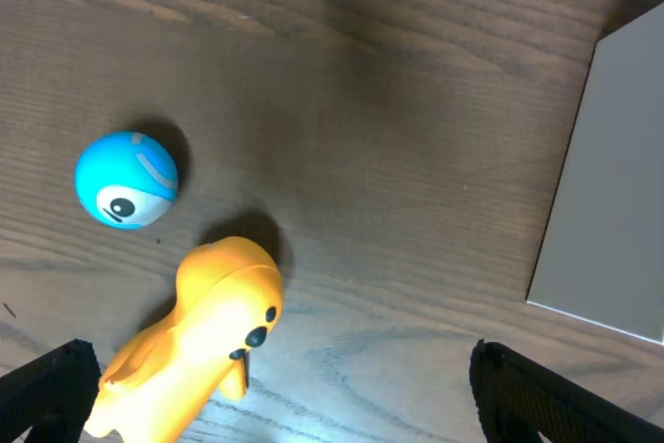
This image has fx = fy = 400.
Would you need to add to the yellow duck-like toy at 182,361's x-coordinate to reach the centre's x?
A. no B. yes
B
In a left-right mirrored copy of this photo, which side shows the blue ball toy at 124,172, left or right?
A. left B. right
B
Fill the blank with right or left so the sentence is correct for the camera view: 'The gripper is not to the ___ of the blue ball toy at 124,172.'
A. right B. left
B
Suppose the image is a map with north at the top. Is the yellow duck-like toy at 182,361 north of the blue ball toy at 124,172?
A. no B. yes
A
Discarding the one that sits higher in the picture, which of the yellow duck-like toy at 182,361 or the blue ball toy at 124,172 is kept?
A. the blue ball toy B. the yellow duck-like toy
B
